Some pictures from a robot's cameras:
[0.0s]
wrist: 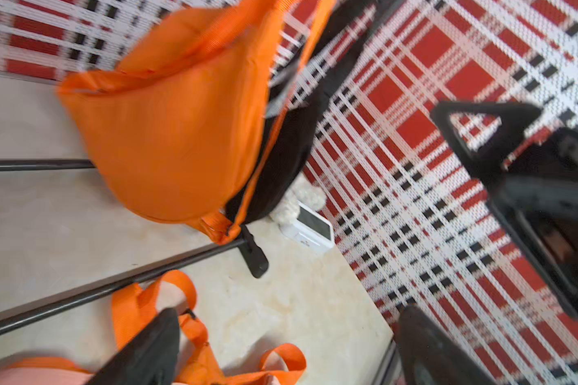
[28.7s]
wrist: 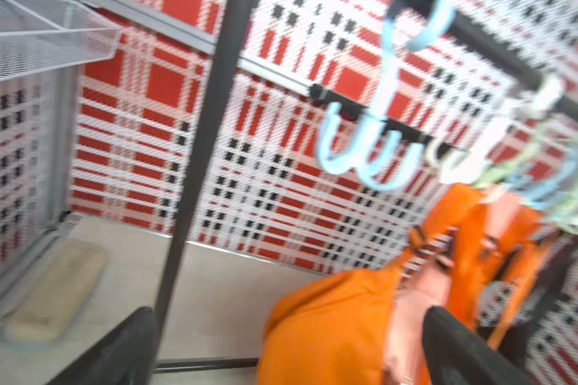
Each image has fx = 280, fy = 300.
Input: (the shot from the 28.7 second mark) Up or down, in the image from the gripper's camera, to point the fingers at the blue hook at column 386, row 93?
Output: Up.
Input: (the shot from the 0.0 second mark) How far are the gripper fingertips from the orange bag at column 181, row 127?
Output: Approx. 250 mm.
